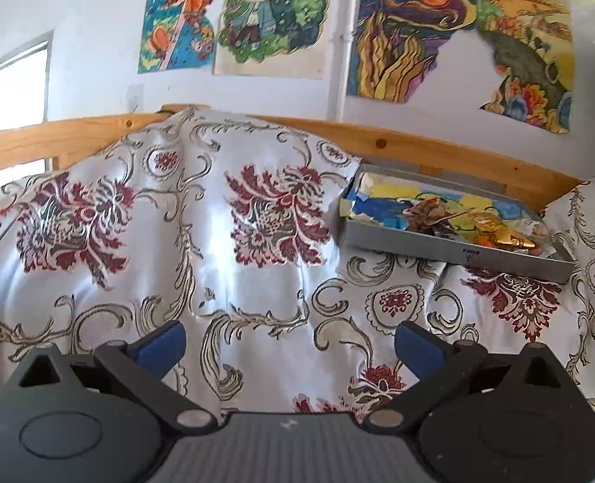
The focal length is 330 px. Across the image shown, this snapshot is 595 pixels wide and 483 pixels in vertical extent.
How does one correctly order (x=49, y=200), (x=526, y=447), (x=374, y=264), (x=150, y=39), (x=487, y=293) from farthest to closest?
(x=150, y=39) > (x=374, y=264) > (x=487, y=293) > (x=49, y=200) > (x=526, y=447)

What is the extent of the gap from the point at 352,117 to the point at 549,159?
18.44 inches

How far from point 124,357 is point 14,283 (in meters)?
0.201

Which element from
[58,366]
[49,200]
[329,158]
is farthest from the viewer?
[329,158]

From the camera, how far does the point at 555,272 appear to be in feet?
1.149

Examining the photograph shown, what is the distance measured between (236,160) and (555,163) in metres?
0.685

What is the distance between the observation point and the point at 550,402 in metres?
0.051

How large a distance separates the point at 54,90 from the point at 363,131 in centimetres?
103.8

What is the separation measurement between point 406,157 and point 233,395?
1.722 feet

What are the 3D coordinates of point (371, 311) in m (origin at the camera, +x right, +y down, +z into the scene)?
(0.079, 0.075, 0.338)

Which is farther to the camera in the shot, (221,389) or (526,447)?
(221,389)

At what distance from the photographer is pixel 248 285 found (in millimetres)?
339

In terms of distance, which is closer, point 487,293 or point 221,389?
point 221,389

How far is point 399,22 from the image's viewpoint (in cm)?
55.2

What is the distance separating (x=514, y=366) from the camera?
0.071 m

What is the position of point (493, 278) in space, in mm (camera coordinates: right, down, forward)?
(253, 47, 367)

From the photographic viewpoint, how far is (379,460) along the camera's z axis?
47mm

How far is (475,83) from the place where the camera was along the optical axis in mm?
558

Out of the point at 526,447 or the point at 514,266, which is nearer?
the point at 526,447

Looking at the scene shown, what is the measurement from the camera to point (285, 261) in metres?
0.373

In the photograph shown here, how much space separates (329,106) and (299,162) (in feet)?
0.822

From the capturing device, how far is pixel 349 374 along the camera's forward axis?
27.9 cm

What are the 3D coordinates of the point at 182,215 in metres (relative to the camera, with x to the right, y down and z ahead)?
(-0.124, -0.028, 0.339)
